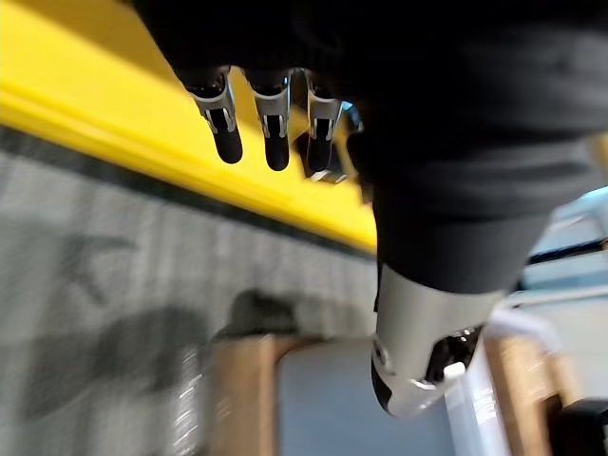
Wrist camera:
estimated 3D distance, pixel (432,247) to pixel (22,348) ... 50 centimeters
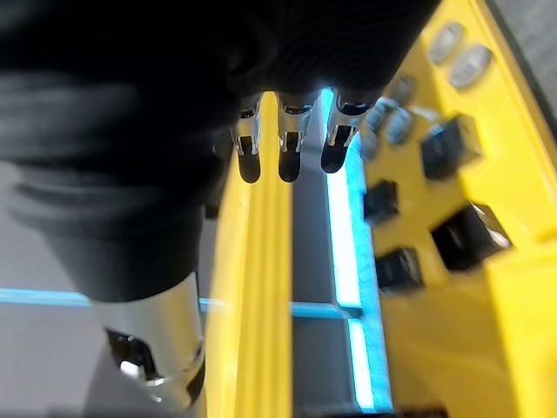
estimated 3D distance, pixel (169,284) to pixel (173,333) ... 2 centimeters
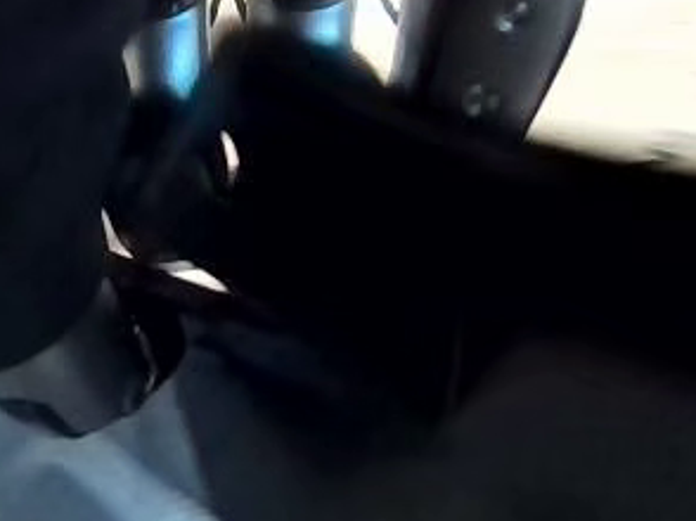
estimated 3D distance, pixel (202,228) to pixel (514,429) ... 5 centimeters
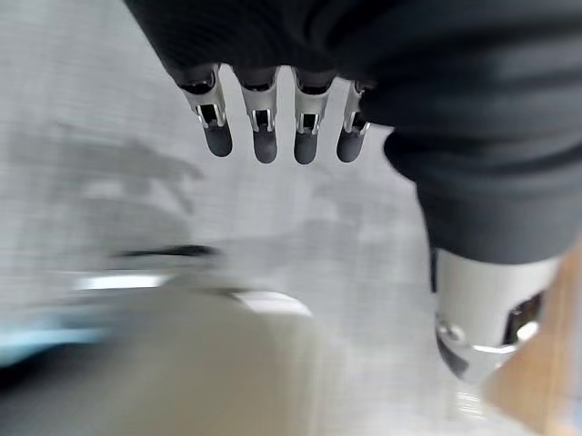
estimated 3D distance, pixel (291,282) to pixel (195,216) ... 22 centimeters
